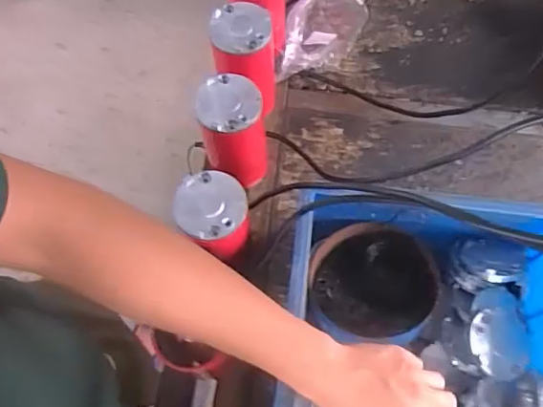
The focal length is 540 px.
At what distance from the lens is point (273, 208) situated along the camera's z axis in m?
0.75

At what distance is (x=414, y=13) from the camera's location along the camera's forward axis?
870 millimetres

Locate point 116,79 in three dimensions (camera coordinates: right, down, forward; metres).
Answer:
(-0.526, -0.420, 1.855)

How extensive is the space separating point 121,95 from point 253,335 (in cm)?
154.7

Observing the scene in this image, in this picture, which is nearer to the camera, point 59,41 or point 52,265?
point 52,265

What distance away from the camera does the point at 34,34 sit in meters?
1.97

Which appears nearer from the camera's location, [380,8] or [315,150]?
[315,150]

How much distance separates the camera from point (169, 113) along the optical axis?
177.7 centimetres

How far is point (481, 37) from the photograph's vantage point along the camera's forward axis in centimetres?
85.8

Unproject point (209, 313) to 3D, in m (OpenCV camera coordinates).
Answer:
(-0.048, 0.086, 0.423)

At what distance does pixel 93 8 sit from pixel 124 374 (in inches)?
64.41

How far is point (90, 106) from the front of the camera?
1834 millimetres

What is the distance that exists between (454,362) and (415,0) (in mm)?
592

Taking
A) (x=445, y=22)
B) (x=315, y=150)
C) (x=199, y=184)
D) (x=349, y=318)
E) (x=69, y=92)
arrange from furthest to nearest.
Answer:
(x=69, y=92), (x=445, y=22), (x=315, y=150), (x=349, y=318), (x=199, y=184)

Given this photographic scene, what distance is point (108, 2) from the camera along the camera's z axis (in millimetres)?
1974

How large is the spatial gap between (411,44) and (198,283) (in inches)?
24.00

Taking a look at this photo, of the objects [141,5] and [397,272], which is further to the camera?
[141,5]

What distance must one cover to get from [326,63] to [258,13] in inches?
7.66

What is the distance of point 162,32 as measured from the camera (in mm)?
1921

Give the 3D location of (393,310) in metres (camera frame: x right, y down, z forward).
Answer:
(0.151, 0.132, 0.663)

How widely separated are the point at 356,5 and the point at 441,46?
151mm

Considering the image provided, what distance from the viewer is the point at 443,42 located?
0.85 m

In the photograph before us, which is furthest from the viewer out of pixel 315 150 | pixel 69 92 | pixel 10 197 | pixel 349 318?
pixel 69 92
